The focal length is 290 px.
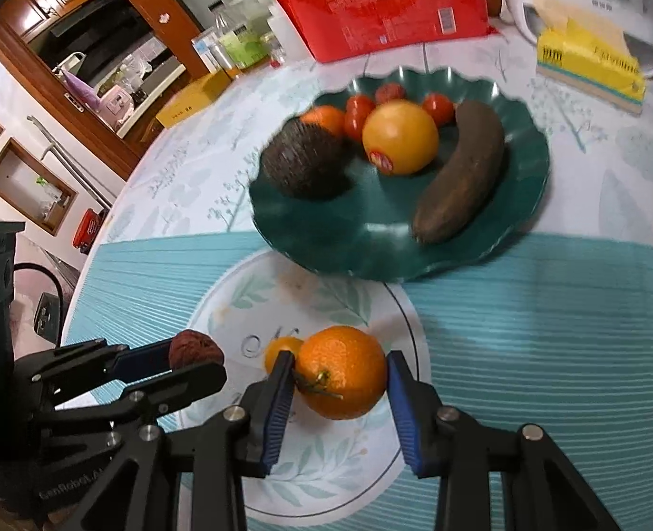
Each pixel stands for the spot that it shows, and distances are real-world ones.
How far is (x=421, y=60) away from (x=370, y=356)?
37.7cm

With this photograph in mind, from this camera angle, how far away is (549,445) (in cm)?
5.1

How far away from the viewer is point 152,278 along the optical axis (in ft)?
0.97

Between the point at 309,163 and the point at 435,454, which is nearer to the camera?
the point at 435,454

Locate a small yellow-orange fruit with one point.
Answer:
(279, 345)

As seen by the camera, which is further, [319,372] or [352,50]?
[352,50]

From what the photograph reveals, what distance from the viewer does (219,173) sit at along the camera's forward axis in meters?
0.33

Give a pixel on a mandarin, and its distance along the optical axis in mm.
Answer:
(340, 374), 105 mm

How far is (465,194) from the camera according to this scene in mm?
148

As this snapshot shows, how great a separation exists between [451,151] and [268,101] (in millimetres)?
312

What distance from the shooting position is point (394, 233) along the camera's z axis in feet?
0.61

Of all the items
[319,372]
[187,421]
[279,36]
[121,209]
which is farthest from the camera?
[121,209]

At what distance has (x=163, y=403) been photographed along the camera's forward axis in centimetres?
10.2

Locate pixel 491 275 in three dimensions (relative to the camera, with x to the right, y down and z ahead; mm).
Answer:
(97, 5, 153)

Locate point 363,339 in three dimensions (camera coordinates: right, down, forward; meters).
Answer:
(0.015, 0.030, 0.116)

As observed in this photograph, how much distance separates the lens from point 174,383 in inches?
4.44

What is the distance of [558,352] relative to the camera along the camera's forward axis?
116 millimetres

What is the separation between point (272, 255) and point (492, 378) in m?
0.18

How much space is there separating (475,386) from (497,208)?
0.11m
